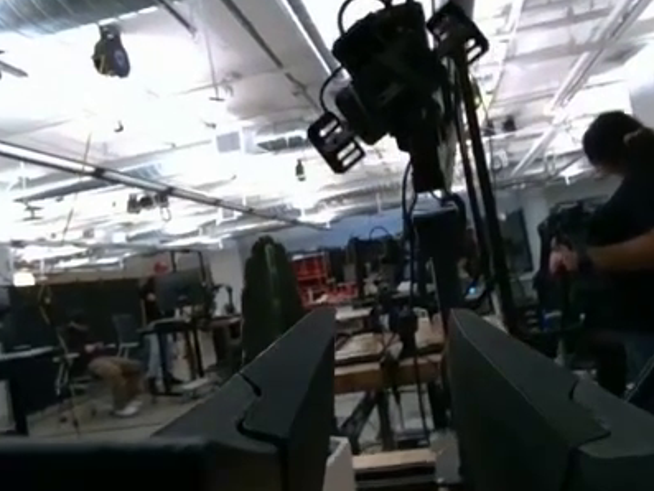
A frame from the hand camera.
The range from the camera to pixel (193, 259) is 614 cm.
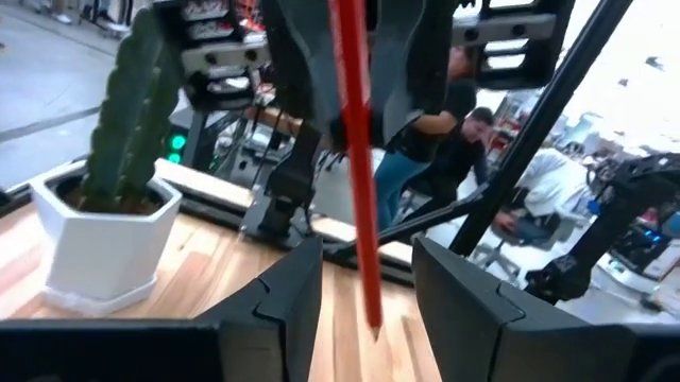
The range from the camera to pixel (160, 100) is 35 cm.
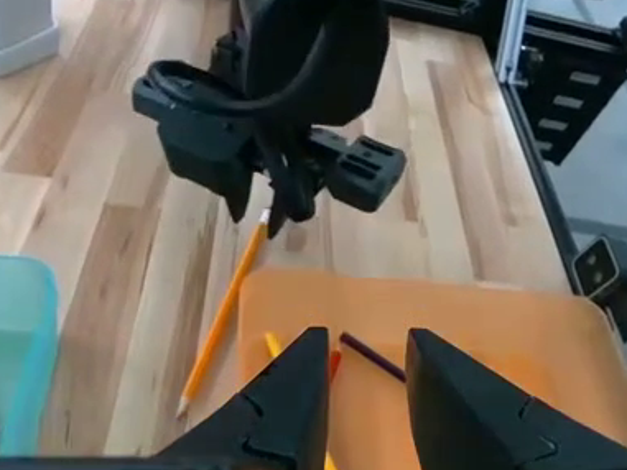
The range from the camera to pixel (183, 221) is 43 cm.
